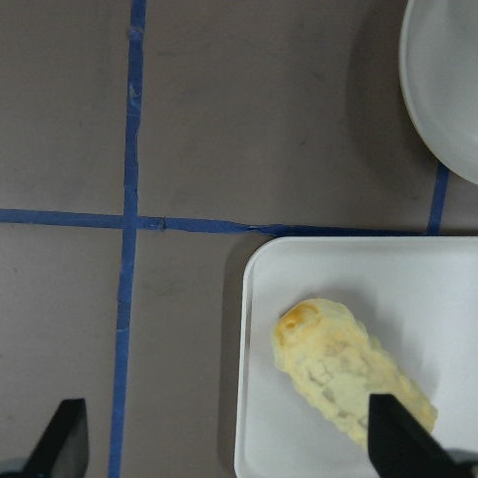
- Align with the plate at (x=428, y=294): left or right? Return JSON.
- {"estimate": "right"}
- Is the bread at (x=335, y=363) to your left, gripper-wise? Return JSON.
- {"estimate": false}
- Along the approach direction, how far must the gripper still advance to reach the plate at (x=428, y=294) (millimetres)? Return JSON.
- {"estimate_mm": 214}
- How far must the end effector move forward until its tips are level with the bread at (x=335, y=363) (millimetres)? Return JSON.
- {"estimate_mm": 168}
